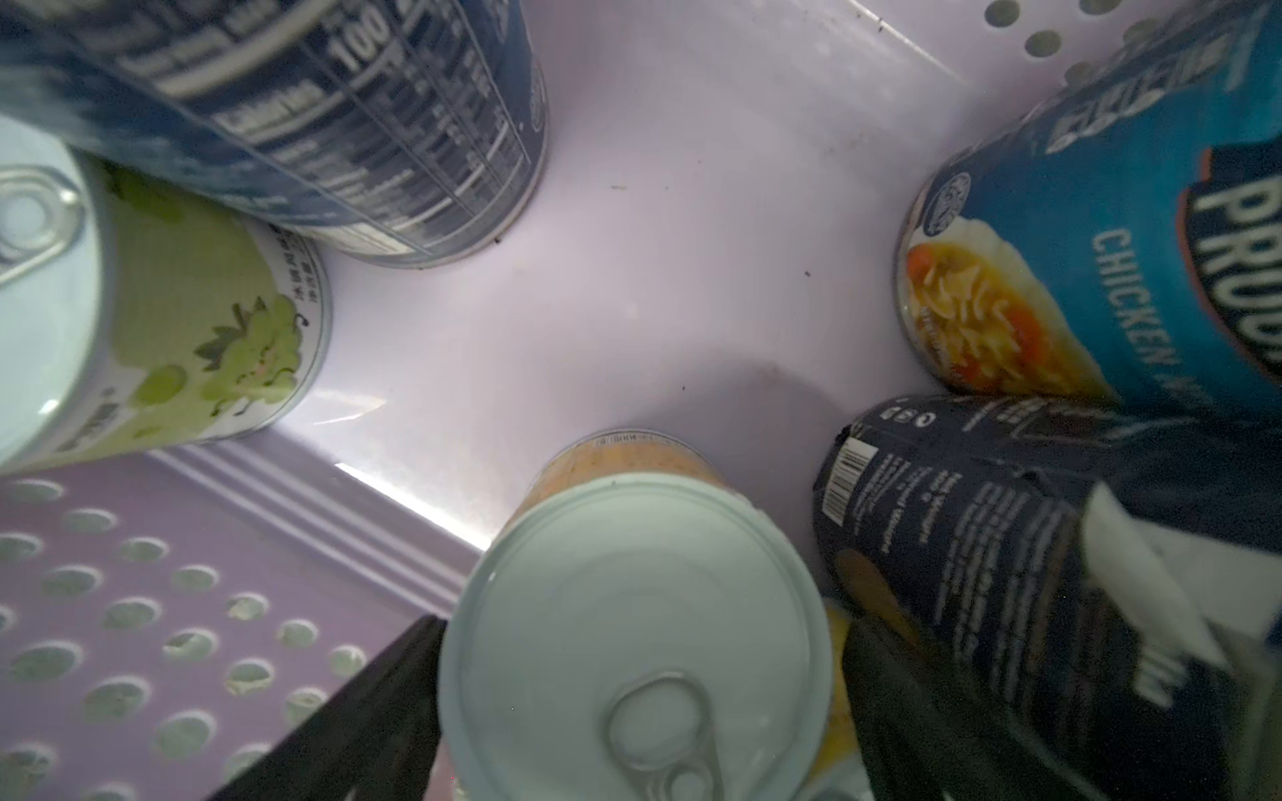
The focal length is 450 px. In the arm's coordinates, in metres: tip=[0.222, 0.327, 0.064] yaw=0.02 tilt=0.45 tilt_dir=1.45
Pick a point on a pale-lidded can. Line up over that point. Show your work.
Pale-lidded can: at (635, 623)
Where the gripper would land: (646, 646)
Error right in the picture ≈ -0.004 m
Error up in the picture ≈ 0.013 m
Picture right, in the arm's axes = (cos(yaw), sin(yaw)) = (cos(0.02), sin(0.02)) = (1.000, 0.020)
Picture up, in the arm's axes = (-sin(yaw), cos(yaw)) = (-0.020, 1.000)
Move = error right × picture right + error up × picture up = -0.004 × (1.000, 0.020) + 0.013 × (-0.020, 1.000) = (-0.004, 0.013) m
New position = tip + move = (0.222, 0.327) + (-0.004, 0.013) = (0.218, 0.340) m
Distance to move = √((-0.004)² + 0.013²) = 0.014 m
Already lined up (within 0.02 m)? 0.014 < 0.02, so yes
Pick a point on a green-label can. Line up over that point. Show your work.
Green-label can: at (193, 347)
Where the gripper would land: (646, 646)
Error right in the picture ≈ -0.093 m
Error up in the picture ≈ 0.058 m
Picture right, in the arm's axes = (cos(yaw), sin(yaw)) = (cos(0.02), sin(0.02)) = (1.000, 0.020)
Picture up, in the arm's axes = (-sin(yaw), cos(yaw)) = (-0.020, 1.000)
Move = error right × picture right + error up × picture up = -0.093 × (1.000, 0.020) + 0.058 × (-0.020, 1.000) = (-0.094, 0.056) m
New position = tip + move = (0.222, 0.327) + (-0.094, 0.056) = (0.128, 0.383) m
Distance to move = √((-0.094)² + 0.056²) = 0.109 m
Already lined up (within 0.02 m)? 0.109 ≥ 0.02, so no
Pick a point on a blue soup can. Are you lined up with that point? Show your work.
Blue soup can: at (1075, 277)
Where the gripper would land: (646, 646)
Error right in the picture ≈ 0.079 m
Error up in the picture ≈ 0.071 m
Picture right, in the arm's axes = (cos(yaw), sin(yaw)) = (cos(0.02), sin(0.02)) = (1.000, 0.020)
Picture up, in the arm's axes = (-sin(yaw), cos(yaw)) = (-0.020, 1.000)
Move = error right × picture right + error up × picture up = 0.079 × (1.000, 0.020) + 0.071 × (-0.020, 1.000) = (0.078, 0.073) m
New position = tip + move = (0.222, 0.327) + (0.078, 0.073) = (0.300, 0.400) m
Distance to move = √(0.078² + 0.073²) = 0.107 m
Lined up (within 0.02 m)? 0.107 ≥ 0.02, so no
